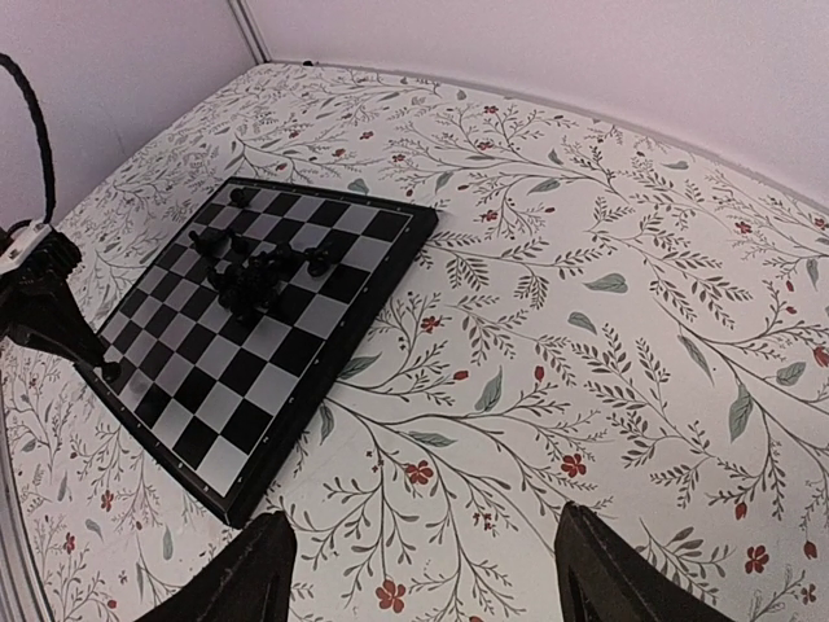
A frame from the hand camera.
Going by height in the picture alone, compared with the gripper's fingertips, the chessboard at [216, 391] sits higher.
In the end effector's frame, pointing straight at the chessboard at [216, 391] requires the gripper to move down.
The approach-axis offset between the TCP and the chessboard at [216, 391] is 7 inches.
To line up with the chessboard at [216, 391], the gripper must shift left.
